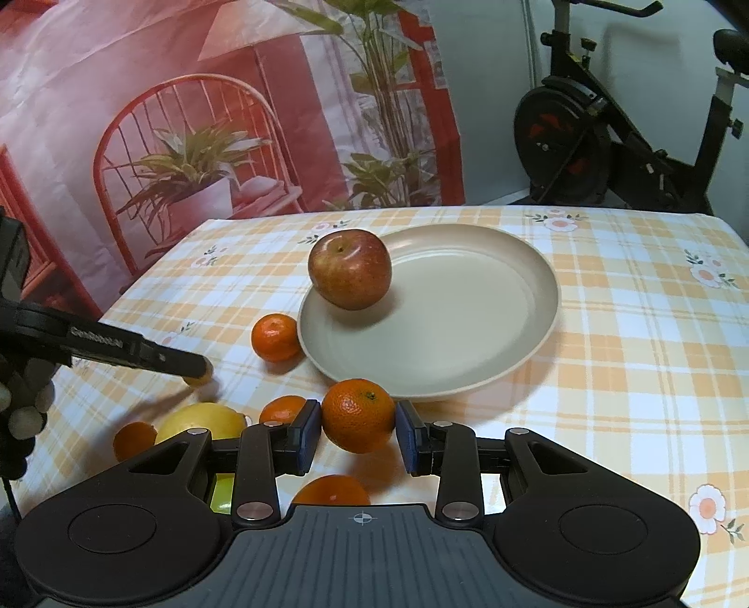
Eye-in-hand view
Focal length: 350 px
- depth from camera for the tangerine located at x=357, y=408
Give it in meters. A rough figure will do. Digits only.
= 0.13
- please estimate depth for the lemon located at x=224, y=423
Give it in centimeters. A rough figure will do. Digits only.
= 19
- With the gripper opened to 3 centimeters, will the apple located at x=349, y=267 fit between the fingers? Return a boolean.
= false
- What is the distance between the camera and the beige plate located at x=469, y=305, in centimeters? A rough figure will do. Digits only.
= 26
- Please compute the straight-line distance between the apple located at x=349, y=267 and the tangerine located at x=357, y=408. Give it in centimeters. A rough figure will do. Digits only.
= 14
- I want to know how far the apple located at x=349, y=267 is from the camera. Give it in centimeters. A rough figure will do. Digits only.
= 25
